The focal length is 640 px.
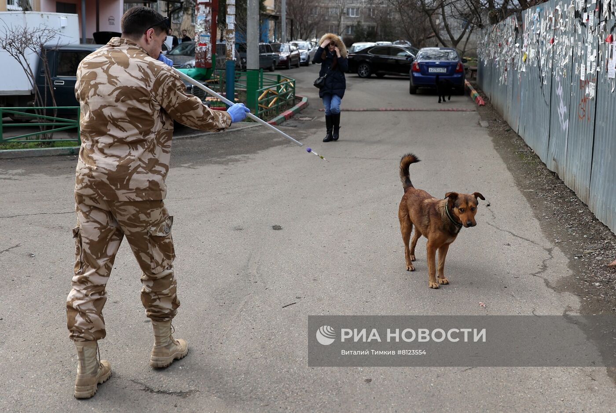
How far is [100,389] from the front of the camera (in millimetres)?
3527

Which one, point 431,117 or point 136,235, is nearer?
point 136,235

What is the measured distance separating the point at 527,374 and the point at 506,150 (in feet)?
27.7

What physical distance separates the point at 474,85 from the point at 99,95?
76.2ft

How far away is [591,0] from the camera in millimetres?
7363

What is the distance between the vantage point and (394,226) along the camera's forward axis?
6.91 m

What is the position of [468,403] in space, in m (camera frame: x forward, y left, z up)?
(3.42, -0.86, -1.06)

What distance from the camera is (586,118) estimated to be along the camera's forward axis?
753 cm

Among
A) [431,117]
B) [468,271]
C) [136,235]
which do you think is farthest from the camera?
[431,117]

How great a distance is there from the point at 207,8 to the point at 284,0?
32.3 meters

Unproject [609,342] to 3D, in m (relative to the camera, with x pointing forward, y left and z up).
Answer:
(4.12, -1.95, -0.88)

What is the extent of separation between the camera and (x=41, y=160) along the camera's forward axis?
10.3 metres

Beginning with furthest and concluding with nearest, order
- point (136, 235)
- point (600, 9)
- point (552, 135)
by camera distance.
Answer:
point (552, 135), point (600, 9), point (136, 235)

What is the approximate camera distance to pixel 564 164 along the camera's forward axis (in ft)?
28.0

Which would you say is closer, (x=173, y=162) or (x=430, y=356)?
(x=430, y=356)

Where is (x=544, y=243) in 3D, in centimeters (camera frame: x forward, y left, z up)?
(636, -236, -37)

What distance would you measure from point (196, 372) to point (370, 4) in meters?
45.6

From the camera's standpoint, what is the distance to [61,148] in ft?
35.4

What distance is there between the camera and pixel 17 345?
4.02 meters

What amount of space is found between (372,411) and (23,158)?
28.9 ft

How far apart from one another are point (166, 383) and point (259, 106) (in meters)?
12.3

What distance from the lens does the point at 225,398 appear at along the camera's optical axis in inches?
136

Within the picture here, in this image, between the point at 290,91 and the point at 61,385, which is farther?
the point at 290,91
